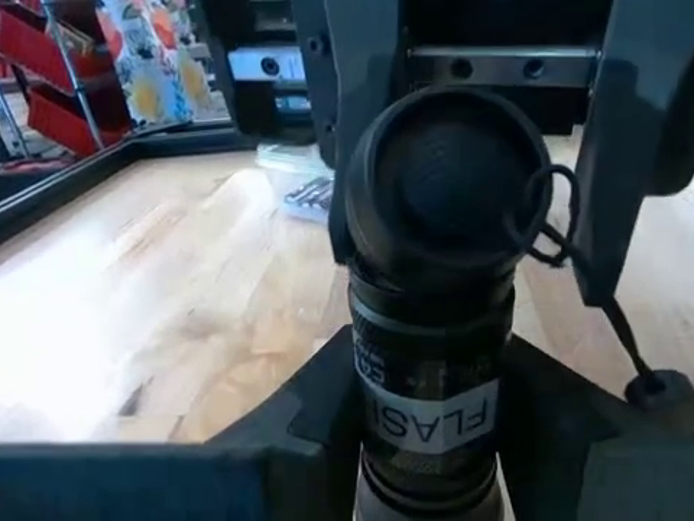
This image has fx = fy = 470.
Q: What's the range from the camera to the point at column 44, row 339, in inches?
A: Estimated at 9.9 inches.
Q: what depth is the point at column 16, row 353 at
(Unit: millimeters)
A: 244 millimeters from the camera.
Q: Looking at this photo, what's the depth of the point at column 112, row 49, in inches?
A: Estimated at 89.6 inches.
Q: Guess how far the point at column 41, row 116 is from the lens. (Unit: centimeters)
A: Looks like 235.5 centimeters.
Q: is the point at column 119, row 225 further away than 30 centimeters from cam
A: Yes.
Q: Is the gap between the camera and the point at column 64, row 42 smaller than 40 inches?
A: No.
